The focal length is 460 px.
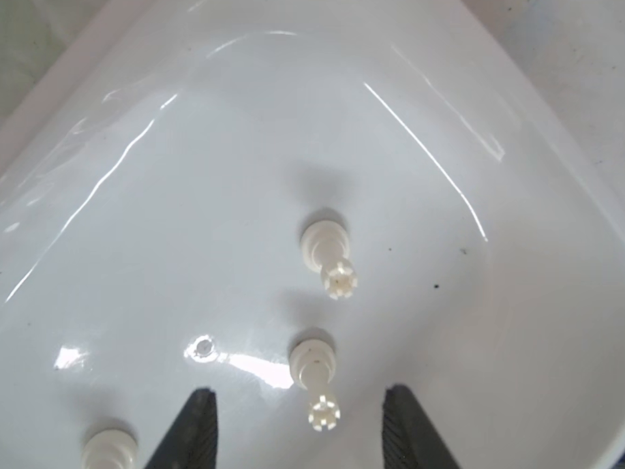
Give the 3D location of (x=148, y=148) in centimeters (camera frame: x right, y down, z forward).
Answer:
(-5.5, -2.7, 14.8)

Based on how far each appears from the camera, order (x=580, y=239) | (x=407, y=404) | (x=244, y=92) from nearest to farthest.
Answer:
(x=407, y=404) < (x=580, y=239) < (x=244, y=92)

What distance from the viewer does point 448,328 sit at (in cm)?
18.6

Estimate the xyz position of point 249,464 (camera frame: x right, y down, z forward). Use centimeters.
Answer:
(-2.5, 8.3, 20.0)

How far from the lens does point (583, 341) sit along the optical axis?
0.464 feet

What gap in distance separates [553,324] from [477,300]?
33 mm

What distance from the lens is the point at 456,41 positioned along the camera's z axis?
93 millimetres

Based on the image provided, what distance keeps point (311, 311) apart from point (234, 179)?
5.6cm

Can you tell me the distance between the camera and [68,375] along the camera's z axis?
0.575 ft

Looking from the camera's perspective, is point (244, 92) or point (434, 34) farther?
point (244, 92)

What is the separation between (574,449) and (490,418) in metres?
0.026

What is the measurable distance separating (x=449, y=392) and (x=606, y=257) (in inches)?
3.05

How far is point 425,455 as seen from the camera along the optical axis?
0.081 meters

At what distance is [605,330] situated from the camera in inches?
5.29

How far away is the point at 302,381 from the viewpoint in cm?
17.8

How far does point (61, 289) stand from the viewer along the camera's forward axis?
6.40 inches

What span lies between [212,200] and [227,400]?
0.075m

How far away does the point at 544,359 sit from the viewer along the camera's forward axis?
153mm

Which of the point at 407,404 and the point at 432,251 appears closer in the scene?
the point at 407,404

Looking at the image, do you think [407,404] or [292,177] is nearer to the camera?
[407,404]

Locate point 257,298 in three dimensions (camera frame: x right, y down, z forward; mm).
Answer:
(-21, 21, 175)

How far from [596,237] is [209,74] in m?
0.117

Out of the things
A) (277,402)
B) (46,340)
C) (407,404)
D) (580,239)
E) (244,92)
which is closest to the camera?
(407,404)
